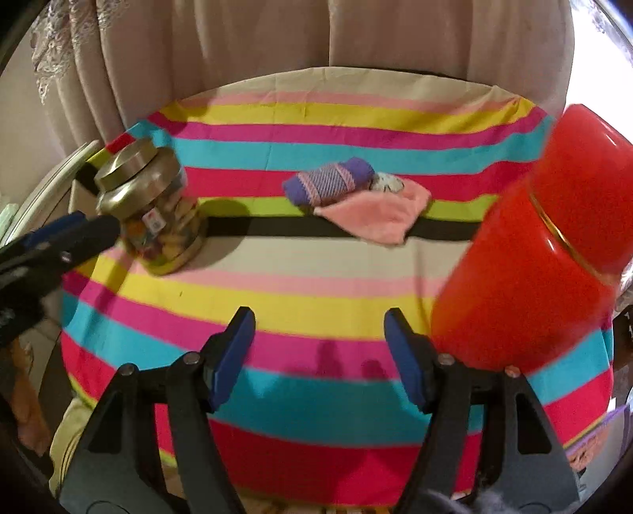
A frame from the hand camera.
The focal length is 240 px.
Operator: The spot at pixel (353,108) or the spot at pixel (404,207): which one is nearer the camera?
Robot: The spot at pixel (404,207)
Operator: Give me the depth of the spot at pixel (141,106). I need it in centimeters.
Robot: 36.5 cm
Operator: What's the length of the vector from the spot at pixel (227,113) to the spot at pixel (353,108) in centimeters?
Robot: 26.1 cm
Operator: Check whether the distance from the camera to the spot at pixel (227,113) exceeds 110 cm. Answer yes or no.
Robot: No
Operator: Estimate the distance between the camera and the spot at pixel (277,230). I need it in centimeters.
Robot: 33.1 cm
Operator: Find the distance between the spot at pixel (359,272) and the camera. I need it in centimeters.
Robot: 27.2 cm
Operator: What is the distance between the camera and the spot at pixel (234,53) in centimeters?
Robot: 35.2 cm
